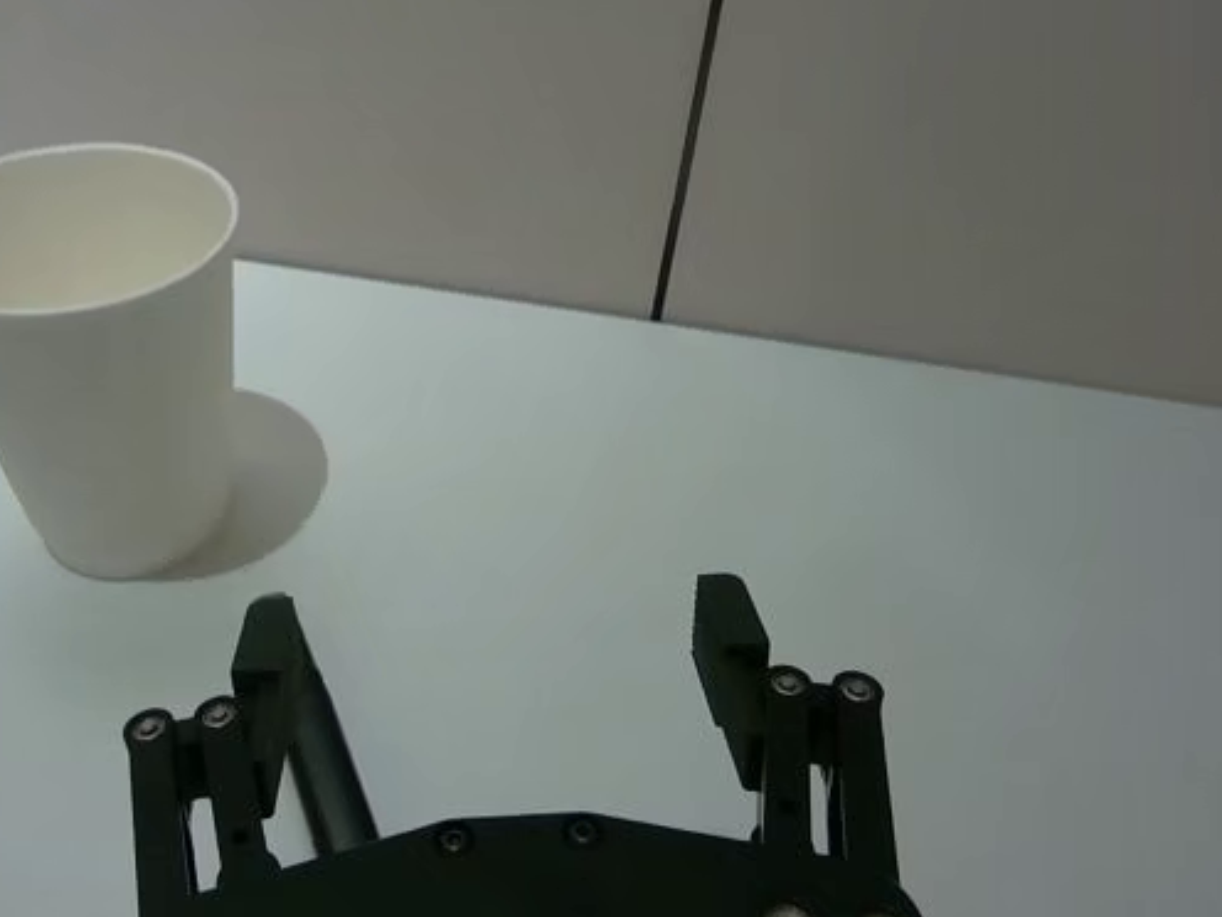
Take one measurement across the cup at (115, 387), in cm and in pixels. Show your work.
Real size ≈ 14.3 cm
Edges: (33, 149), (181, 578)
Size in the image = √((181 - 33)² + (578 - 149)²) = 454 px
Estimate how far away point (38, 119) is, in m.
0.427
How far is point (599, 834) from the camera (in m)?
0.107
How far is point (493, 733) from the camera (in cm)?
27.5
